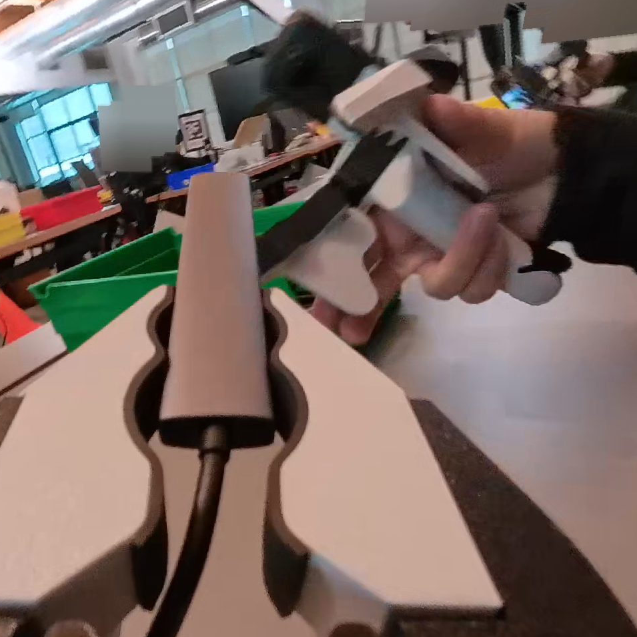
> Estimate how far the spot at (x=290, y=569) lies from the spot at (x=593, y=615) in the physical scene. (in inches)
My estimate is 1.4 in.
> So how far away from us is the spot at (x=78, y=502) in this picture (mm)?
Its depth is about 69 mm.
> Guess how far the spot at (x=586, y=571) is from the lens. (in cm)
Estimated at 7.3 cm.
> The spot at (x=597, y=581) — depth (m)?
It's 0.072 m away.
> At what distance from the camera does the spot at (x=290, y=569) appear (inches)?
The depth is 2.8 in.
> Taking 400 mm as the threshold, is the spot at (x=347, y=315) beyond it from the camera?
No
